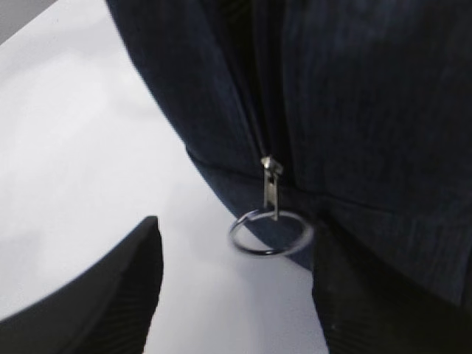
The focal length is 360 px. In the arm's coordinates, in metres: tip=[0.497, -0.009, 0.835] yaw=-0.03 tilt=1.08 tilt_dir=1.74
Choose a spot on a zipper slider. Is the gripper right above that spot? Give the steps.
Zipper slider: pixel (273, 169)
Spot straight below the gripper: (289, 303)
Error right in the picture ≈ 0.020 m (as if seen from straight overhead; perspective puts the point's pixel left of the landing spot)
Error up in the picture ≈ 0.012 m
Picture right, in the arm's axes = (cos(yaw), sin(yaw)) = (cos(-0.03), sin(-0.03)) = (1.000, -0.030)
Picture up, in the arm's axes = (-sin(yaw), cos(yaw)) = (0.030, 1.000)
Move = error right × picture right + error up × picture up = 0.020 × (1.000, -0.030) + 0.012 × (0.030, 1.000) = (0.020, 0.011) m
Goal = tip + move = (0.497, -0.009) + (0.020, 0.011) = (0.517, 0.002) m
Distance to move = √(0.020² + 0.011²) = 0.023 m
Lined up (within 0.02 m)? 0.023 ≥ 0.02, so no
